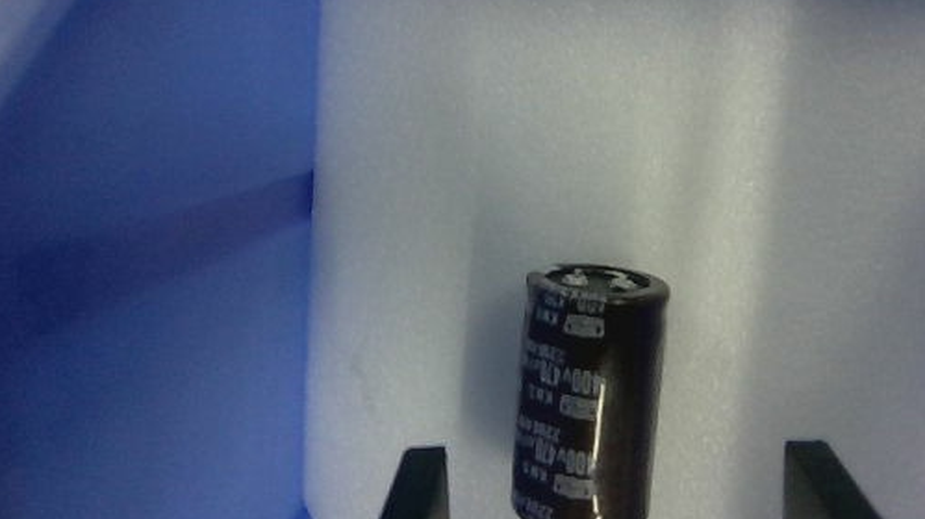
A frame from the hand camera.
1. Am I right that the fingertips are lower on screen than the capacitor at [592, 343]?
yes
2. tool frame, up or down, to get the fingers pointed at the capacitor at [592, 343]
up
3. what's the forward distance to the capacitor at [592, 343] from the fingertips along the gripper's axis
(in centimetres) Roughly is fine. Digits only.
2
